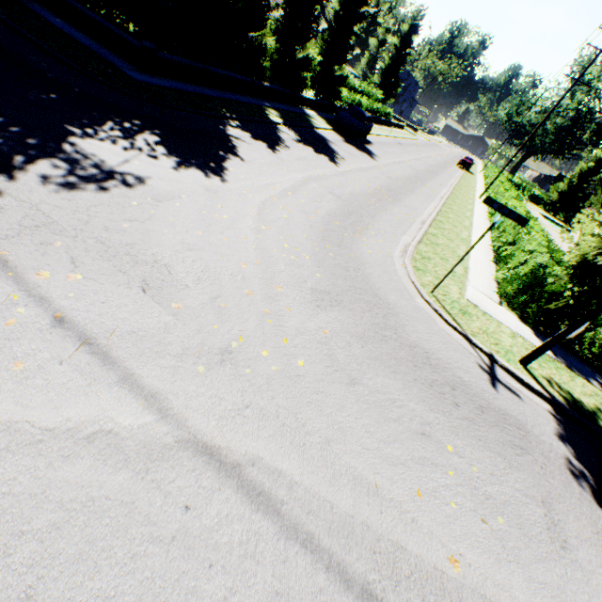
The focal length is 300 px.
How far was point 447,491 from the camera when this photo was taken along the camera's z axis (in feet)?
12.5

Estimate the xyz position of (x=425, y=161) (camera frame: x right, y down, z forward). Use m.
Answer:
(12.83, -14.38, 30.98)

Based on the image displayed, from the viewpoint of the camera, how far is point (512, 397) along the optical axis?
602 centimetres

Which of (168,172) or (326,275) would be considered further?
(168,172)

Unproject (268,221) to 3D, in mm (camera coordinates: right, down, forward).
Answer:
(-768, -1880, 7121)

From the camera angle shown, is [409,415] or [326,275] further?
[326,275]

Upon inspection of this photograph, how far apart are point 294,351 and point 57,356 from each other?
2780 mm

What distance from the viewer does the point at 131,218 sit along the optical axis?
5.16 meters

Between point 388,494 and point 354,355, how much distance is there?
2.00m

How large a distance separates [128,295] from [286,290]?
2510 millimetres

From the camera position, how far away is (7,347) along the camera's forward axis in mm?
2957

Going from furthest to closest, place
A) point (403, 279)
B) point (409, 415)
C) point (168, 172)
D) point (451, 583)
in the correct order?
point (403, 279) → point (168, 172) → point (409, 415) → point (451, 583)

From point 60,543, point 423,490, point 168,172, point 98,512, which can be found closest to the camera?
point 60,543

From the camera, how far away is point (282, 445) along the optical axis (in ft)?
11.1

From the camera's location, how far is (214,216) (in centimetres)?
630

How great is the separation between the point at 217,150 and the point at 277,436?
867cm

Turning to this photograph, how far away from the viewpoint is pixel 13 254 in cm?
373

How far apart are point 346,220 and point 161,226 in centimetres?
569

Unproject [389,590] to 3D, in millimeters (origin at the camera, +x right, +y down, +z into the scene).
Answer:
(827, 2691, 2801)

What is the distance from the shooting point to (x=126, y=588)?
2.15 metres

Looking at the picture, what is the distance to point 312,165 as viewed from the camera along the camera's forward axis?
1234 centimetres

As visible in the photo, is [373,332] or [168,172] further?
[168,172]

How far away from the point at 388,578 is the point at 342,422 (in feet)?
4.98
